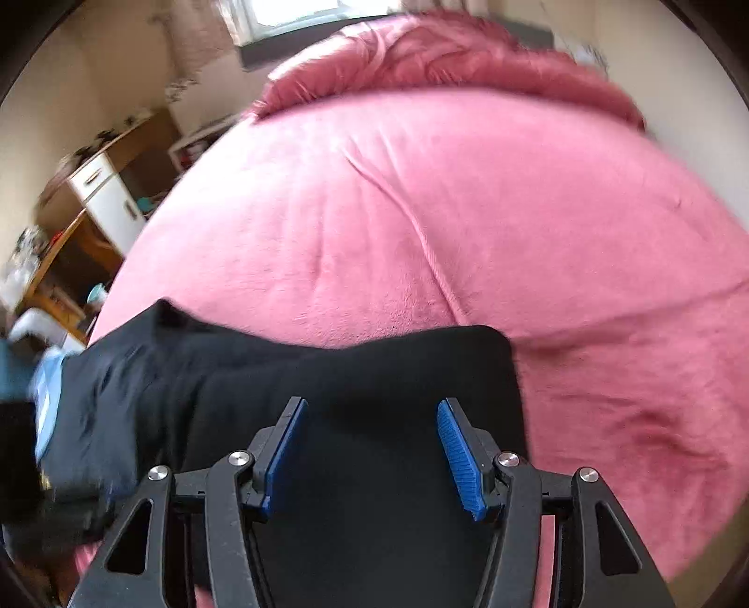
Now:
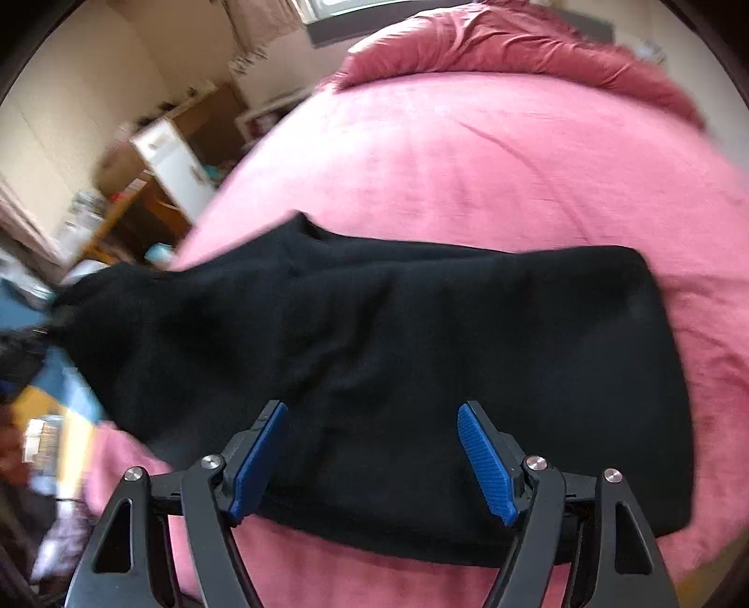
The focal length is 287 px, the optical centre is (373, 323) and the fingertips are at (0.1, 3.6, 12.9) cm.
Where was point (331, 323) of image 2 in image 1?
[164, 431]
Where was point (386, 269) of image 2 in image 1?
[198, 377]
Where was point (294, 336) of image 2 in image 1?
[143, 444]
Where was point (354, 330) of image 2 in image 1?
[176, 437]
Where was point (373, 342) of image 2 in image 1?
[190, 444]
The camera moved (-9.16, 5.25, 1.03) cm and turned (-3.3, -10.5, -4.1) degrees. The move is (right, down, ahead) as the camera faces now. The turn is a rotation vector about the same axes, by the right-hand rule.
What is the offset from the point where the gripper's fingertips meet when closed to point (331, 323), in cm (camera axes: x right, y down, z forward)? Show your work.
In image 1: (164, 431)
Lens distortion: too large to triangulate
Depth by eye ≈ 17.6 cm
Right of the camera = (x − centre x) × depth ÷ focal length = (331 − 373) × 17.6 ÷ 287 = -2.6 cm
Down from the camera = (y − centre y) × depth ÷ focal length = (323 − 323) × 17.6 ÷ 287 = 0.0 cm
Offset = (right, down, depth) − fingertips = (-2.6, 0.0, 17.6) − (0.1, 3.6, 12.9) = (-2.7, -3.6, 4.7) cm
Between the fingers? no
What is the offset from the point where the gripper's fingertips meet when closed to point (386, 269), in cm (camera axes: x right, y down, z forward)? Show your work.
In image 1: (198, 377)
Lens distortion: too large to triangulate
Depth by eye ≈ 17.9 cm
Right of the camera = (x − centre x) × depth ÷ focal length = (386 − 373) × 17.9 ÷ 287 = 0.8 cm
Down from the camera = (y − centre y) × depth ÷ focal length = (269 − 323) × 17.9 ÷ 287 = -3.4 cm
Offset = (right, down, depth) − fingertips = (0.8, -3.4, 17.9) − (0.1, 3.6, 12.9) = (0.7, -7.0, 5.0) cm
Between the fingers? no
